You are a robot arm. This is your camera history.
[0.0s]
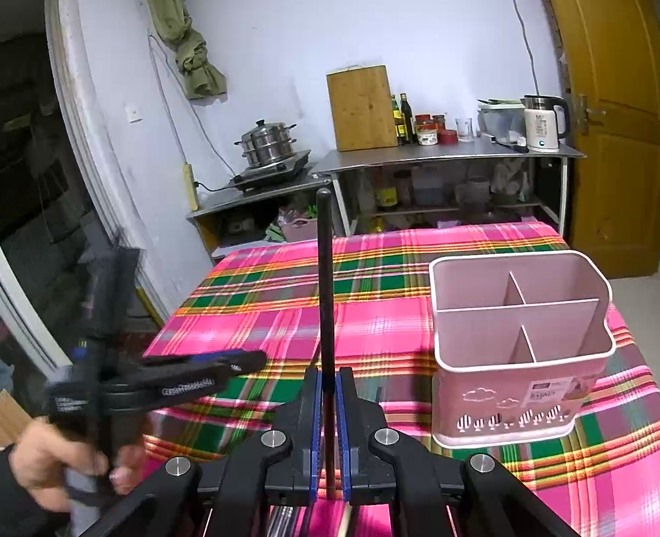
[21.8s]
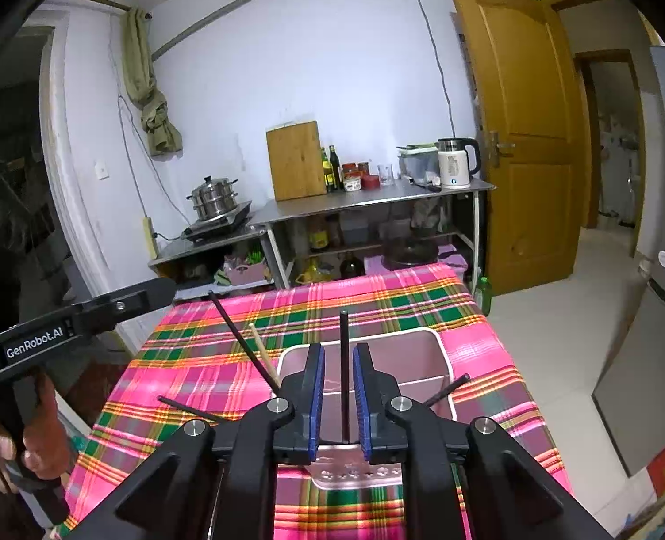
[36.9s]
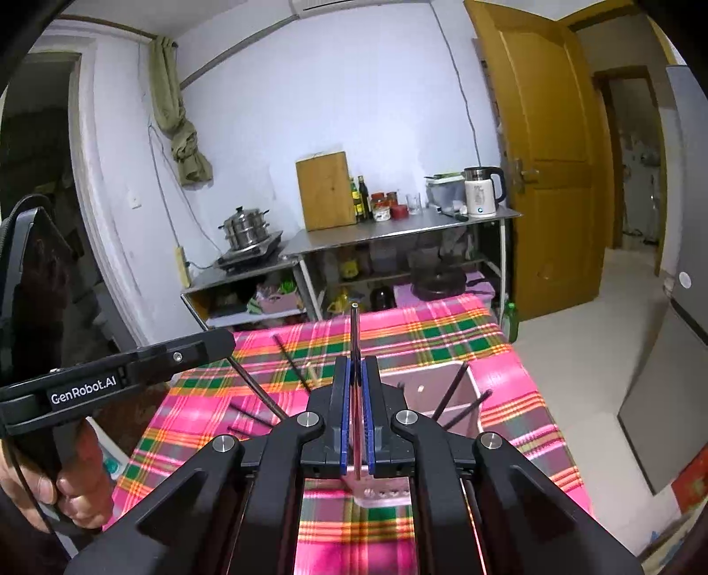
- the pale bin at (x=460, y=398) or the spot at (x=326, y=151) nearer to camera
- The pale bin at (x=460, y=398).
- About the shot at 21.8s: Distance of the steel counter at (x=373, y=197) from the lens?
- 1.244 m.
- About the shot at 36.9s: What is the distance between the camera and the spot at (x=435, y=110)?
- 1.296 m or so.
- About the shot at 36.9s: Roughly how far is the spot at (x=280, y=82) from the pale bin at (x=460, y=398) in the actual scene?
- About 1.838 m.
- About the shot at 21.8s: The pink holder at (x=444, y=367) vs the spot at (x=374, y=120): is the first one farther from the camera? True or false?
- False.
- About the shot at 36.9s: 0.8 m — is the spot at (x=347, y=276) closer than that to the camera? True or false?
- False.
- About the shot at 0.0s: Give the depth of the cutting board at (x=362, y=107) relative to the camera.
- Estimated at 1.422 m.
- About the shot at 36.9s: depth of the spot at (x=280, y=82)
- I'd estimate 1.252 m.
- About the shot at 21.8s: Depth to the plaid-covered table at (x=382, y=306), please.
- The camera is 0.525 m from the plaid-covered table at (x=382, y=306).
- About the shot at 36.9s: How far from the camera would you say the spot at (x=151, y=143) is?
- Estimated at 1.082 m.
